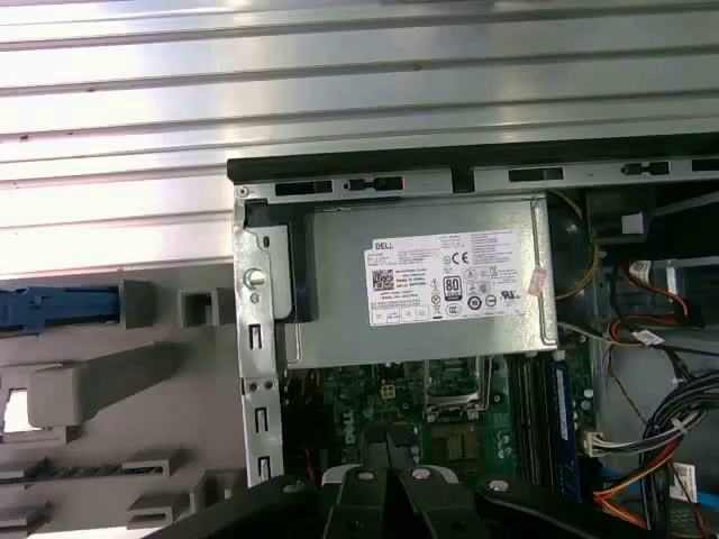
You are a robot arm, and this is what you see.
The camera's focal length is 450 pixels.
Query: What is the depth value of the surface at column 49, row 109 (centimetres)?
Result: 38.0 cm
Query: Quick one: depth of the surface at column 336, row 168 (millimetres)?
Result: 210 mm
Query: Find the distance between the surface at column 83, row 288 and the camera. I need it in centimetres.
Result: 30.0 cm
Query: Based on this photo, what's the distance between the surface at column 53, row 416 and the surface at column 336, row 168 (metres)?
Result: 0.192 m
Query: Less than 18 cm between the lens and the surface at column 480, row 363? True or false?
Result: False
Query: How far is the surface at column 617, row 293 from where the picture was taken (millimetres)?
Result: 338 mm
